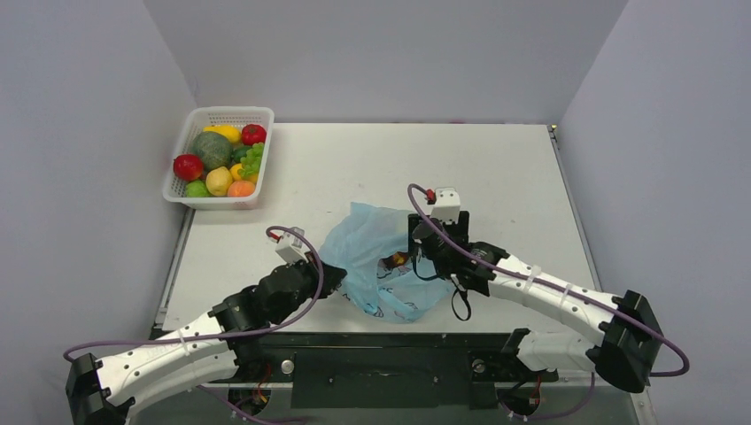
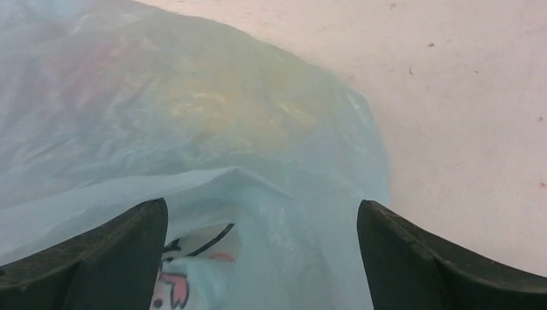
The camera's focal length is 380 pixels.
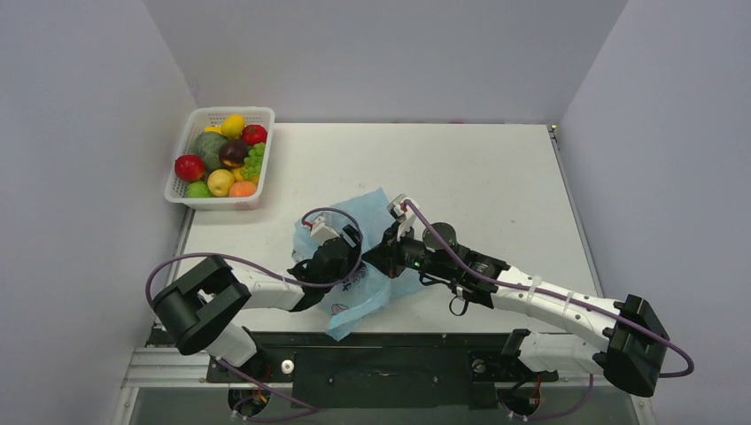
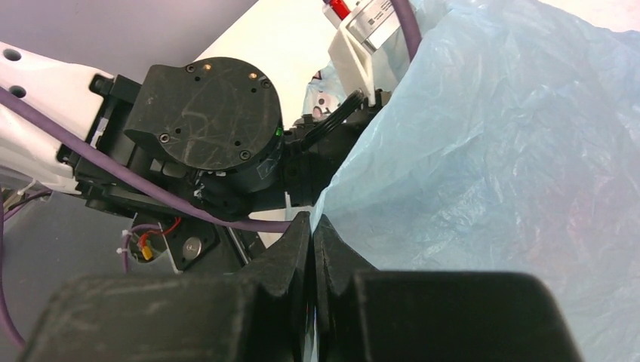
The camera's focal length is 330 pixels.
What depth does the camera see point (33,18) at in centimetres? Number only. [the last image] 47.3
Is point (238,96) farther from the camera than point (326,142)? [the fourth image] No
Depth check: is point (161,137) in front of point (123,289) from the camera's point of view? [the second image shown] No
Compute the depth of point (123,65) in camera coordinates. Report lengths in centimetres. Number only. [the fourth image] 57.8
